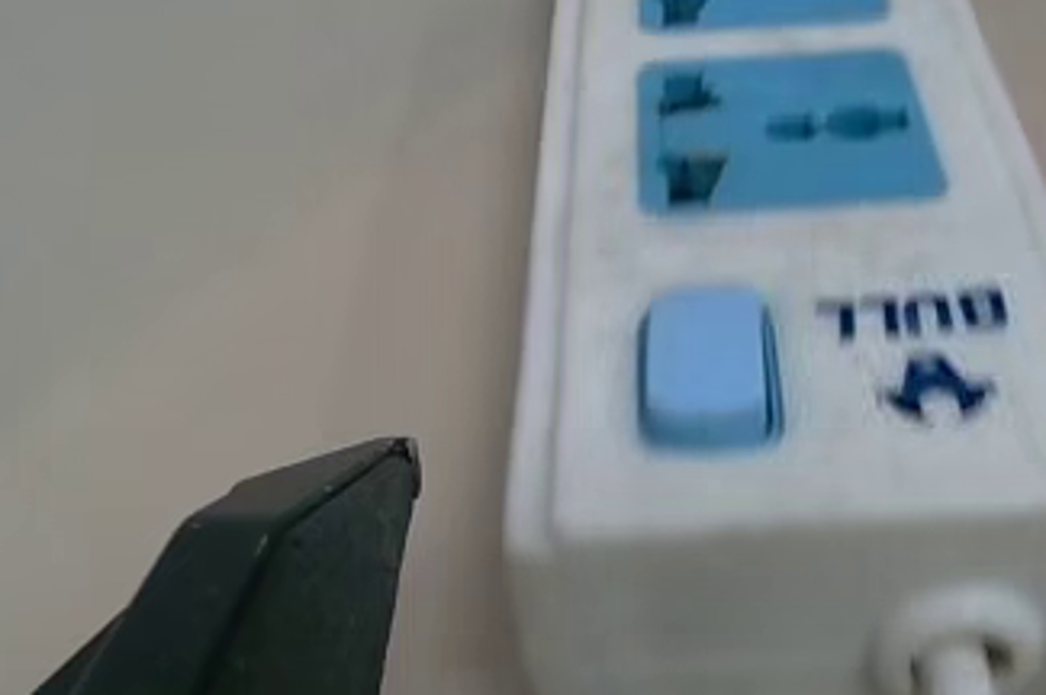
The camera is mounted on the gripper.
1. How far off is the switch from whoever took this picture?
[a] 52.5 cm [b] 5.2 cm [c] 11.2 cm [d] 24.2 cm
c
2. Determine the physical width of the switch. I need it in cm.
1.2 cm.
